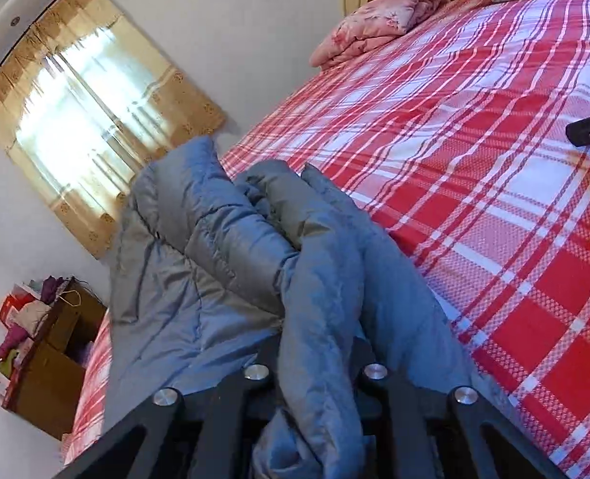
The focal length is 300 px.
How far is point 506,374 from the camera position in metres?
0.11

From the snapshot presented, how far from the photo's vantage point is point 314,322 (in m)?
0.09

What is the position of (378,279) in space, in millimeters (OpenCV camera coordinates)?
(40, 19, 139)

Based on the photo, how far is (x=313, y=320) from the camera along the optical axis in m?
0.09

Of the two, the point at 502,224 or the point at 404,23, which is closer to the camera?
the point at 502,224

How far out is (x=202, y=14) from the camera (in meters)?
1.72

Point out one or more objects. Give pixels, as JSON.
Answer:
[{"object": "grey padded jacket", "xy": [235, 251]}]

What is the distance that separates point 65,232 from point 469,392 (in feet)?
8.83

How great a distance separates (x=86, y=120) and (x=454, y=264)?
7.938 feet

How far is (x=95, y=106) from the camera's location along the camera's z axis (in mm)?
1668

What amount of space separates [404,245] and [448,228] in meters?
0.04

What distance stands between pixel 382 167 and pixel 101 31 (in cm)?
246.2

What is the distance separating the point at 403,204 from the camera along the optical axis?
10.21 inches

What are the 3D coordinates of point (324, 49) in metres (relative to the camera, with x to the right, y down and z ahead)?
(0.121, -0.848, 1.127)

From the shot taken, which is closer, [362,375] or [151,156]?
[362,375]

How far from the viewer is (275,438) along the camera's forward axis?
0.203ft

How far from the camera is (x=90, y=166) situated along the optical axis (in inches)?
71.51

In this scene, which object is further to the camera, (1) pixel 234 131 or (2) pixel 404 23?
(1) pixel 234 131
